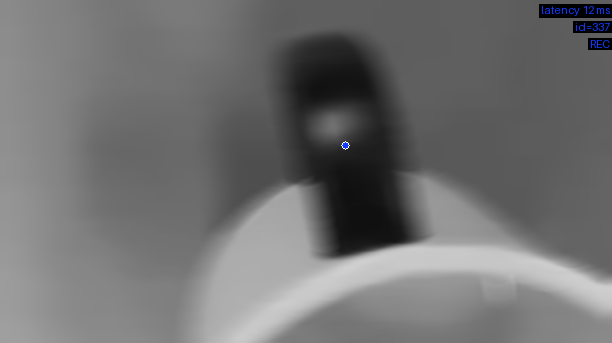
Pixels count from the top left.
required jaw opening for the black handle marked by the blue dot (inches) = 0.6
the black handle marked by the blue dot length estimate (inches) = 1.4
